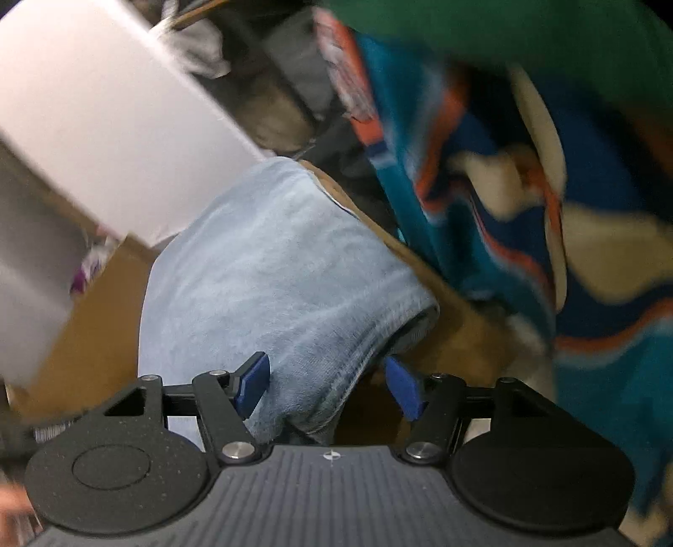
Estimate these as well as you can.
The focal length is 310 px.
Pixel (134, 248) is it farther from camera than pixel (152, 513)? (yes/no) yes
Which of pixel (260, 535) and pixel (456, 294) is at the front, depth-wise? pixel (260, 535)
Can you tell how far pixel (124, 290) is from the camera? about 0.405 m
